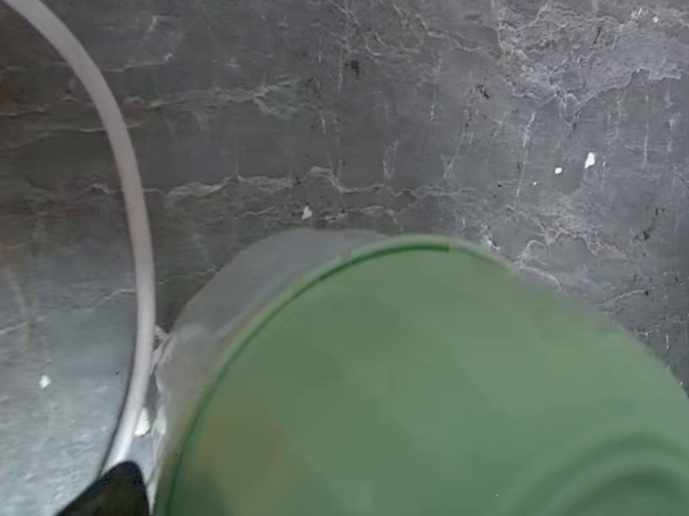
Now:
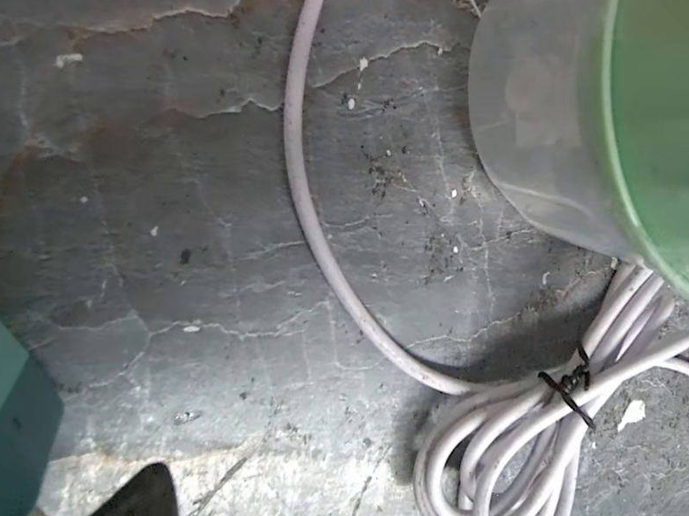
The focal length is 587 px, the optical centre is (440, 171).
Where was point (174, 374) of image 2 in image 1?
out of view
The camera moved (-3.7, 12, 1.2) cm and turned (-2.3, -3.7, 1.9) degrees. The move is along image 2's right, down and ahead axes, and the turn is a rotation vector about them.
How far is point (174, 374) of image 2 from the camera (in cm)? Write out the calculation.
Match in image 1: out of view, so can't triangulate
Depth ≈ 13.1 cm
